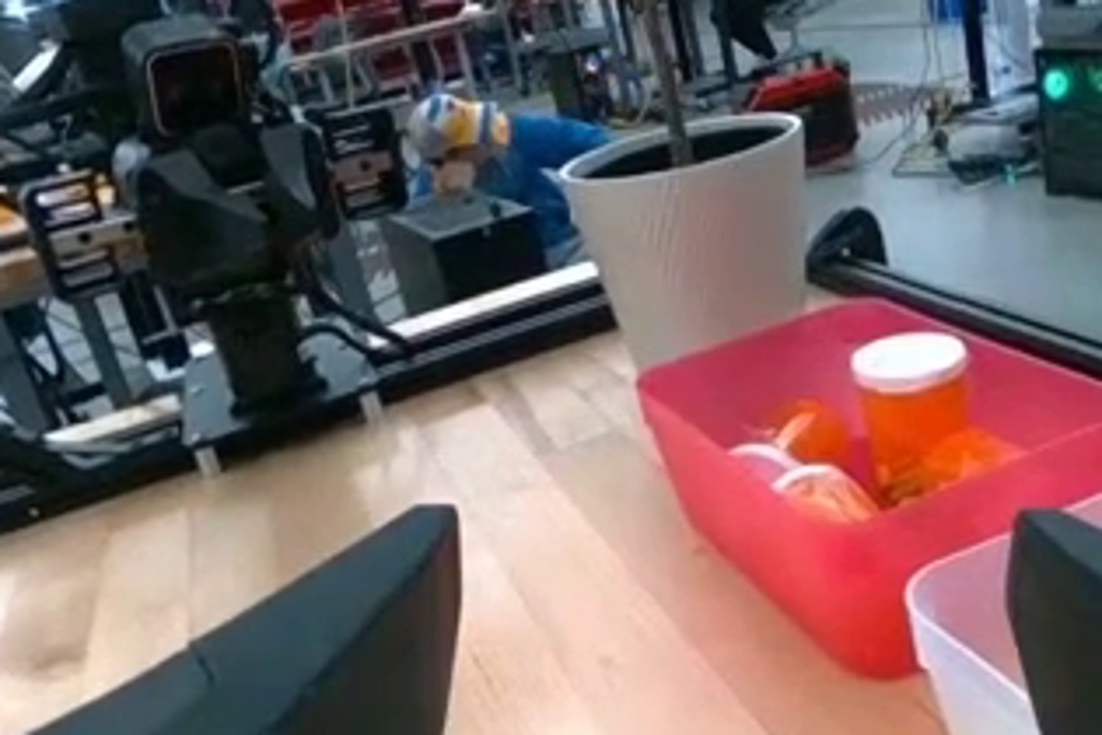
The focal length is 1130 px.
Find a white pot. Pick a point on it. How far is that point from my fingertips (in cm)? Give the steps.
Where the fingertips would meet: at (731, 577), depth ≈ 10.9 cm
White pot: at (690, 229), depth ≈ 57.4 cm
Ahead = object depth − fingertip depth = 57.4 − 10.9 = 46.5 cm
Right of the fingertips ≈ 2.4 cm
Down from the fingertips ≈ -9.8 cm
Distance = √(ahead² + right² + down²) = √(46.5² + 2.4² + (-9.8)²) = 47.6 cm
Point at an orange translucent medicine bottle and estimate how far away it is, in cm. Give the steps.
Location: (911, 365)
Edge pixels: (866, 417), (968, 394)
Span in the image = √((968 − 866)² + (417 − 394)²) = 105 px
Actual span ≈ 4.2 cm
Distance = focal length × actual span / span in the image = 1130 × 4.2 / 105 = 45.2 cm
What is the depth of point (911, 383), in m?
0.46
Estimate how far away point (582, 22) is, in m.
4.33
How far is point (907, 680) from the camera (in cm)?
39.3
